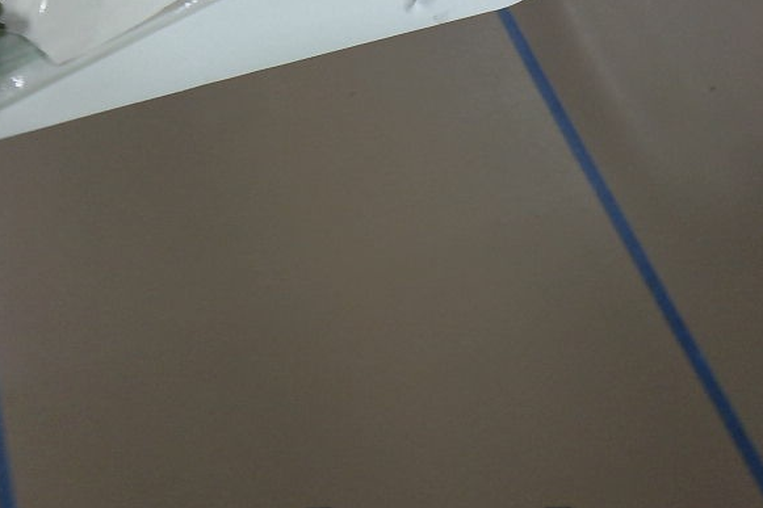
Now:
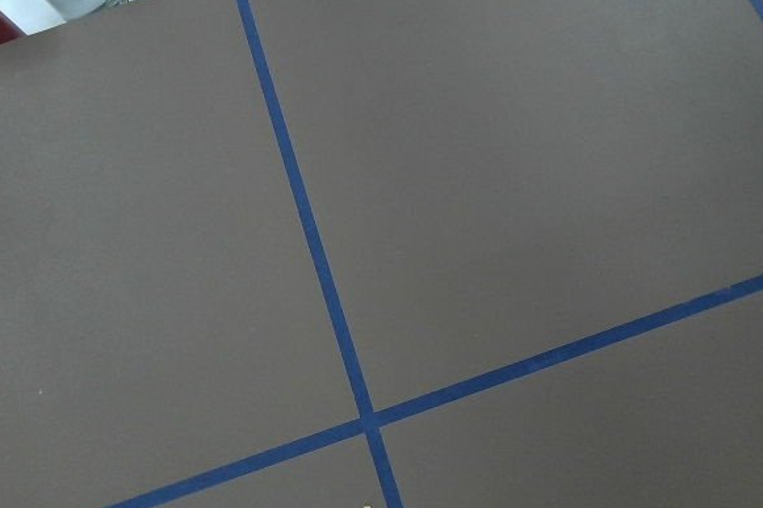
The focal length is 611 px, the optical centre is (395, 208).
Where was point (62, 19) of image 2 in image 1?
out of view
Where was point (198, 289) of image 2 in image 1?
out of view
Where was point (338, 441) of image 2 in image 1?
out of view
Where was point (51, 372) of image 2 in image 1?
out of view
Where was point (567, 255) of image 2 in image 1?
out of view
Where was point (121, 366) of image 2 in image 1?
out of view
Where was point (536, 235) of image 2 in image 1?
out of view
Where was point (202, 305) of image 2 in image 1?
out of view
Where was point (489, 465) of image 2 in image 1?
out of view
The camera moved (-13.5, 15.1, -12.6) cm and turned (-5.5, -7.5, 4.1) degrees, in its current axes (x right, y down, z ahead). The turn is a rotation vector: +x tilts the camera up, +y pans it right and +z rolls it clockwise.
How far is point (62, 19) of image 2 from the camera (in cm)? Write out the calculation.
In image 1: out of view, so can't triangulate
Depth by eye ≈ 59.7 cm
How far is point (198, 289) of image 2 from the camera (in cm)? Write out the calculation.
In image 1: out of view, so can't triangulate
Depth by eye ≈ 44.9 cm
